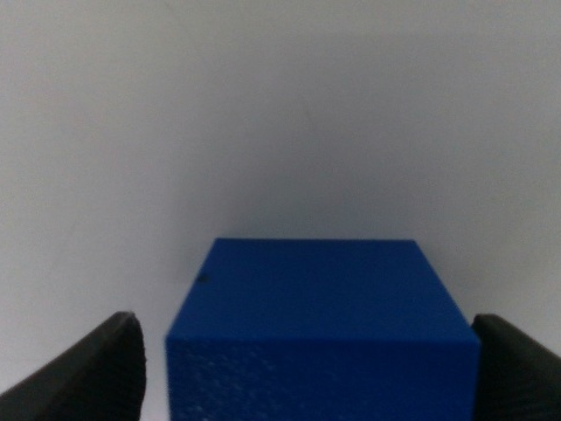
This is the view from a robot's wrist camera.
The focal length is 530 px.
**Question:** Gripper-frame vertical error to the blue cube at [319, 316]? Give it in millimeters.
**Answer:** I'd say 23 millimeters up.

